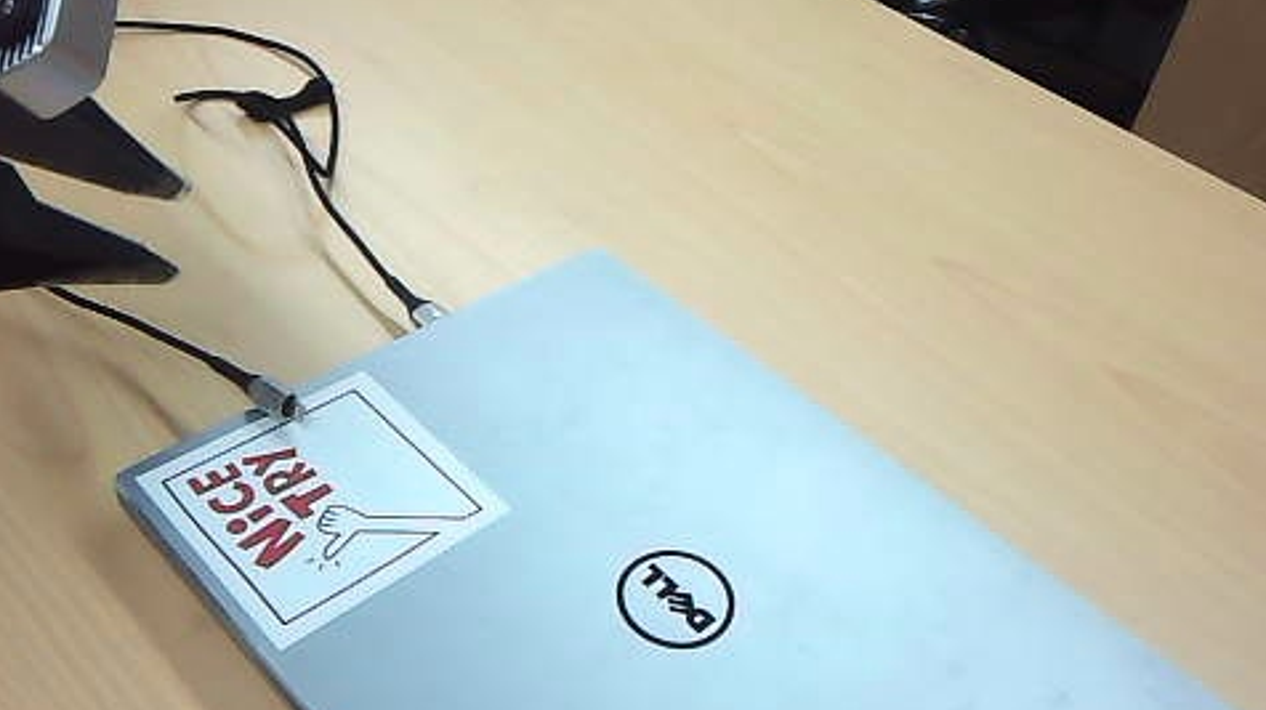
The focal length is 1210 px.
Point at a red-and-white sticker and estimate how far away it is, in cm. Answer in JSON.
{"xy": [309, 514], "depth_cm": 41.1}
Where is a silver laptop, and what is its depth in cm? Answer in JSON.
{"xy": [557, 541], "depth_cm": 41.8}
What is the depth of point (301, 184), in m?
0.589
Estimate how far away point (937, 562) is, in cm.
43.5
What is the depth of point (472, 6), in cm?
75.4
